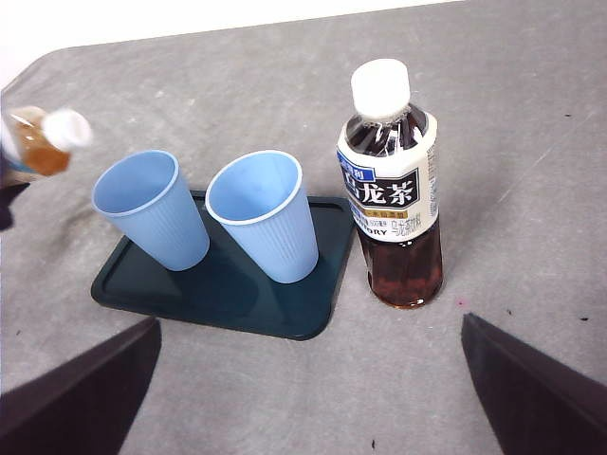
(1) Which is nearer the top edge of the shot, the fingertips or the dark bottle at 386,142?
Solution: The dark bottle at 386,142 is nearer the top of the shot than the fingertips.
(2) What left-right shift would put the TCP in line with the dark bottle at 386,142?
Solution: 4.2 cm to the right to line up with the dark bottle at 386,142.
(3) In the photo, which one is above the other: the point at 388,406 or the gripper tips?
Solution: In the photo, the gripper tips are above the point at 388,406.
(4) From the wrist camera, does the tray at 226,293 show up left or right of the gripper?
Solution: From what I can see, left.
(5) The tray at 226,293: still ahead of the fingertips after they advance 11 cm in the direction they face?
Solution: Yes
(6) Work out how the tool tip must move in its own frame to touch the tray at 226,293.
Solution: In the tool frame, the offset from the fingertips to the tray at 226,293 is 8.3 cm to the left, 14.1 cm down and 26.2 cm forward.
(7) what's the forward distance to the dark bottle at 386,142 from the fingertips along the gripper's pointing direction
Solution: Approx. 13.8 cm.
